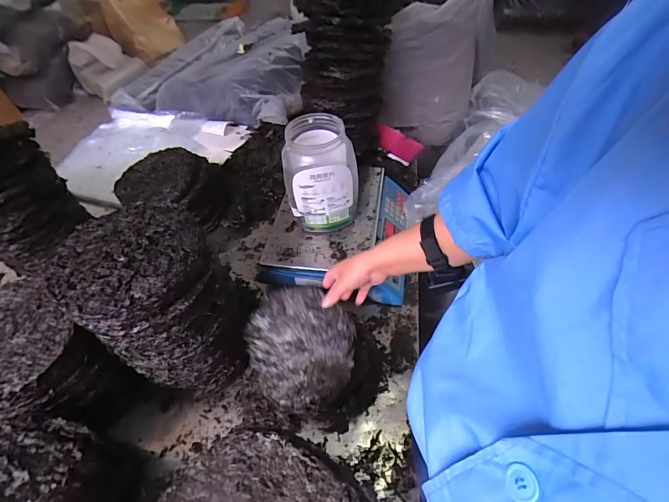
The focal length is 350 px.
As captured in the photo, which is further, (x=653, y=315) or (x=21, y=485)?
(x=21, y=485)

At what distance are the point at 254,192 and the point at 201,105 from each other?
46.1 centimetres

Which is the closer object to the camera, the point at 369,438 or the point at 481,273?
the point at 481,273

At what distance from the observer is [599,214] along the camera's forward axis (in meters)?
0.195

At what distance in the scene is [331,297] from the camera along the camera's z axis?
1.815ft

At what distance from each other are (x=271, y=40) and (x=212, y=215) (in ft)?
2.533

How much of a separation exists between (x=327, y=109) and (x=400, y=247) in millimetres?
516

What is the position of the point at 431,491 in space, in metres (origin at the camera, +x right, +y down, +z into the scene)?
(0.073, 0.181, 0.266)

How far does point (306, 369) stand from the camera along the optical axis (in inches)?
22.70

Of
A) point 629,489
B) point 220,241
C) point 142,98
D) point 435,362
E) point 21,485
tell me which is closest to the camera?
point 629,489

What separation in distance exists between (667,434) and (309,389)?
1.537 ft

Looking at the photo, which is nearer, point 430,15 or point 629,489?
point 629,489

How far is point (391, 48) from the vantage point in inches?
33.81

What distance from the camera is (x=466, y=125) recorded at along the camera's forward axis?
122.5 cm

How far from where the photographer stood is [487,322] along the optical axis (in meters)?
0.287

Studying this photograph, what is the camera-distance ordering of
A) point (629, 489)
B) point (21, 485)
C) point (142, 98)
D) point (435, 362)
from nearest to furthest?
point (629, 489) → point (435, 362) → point (21, 485) → point (142, 98)

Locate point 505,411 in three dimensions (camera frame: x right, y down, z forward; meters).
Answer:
(0.114, 0.107, 0.235)

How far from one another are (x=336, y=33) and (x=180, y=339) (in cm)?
65.8

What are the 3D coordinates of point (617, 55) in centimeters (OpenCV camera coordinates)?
(17.0, -11.7, 21.1)

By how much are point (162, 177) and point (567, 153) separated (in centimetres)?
82.3

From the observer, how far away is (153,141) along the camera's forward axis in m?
1.111

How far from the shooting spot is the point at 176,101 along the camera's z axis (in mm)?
1236

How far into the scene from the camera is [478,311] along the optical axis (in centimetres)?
29.8
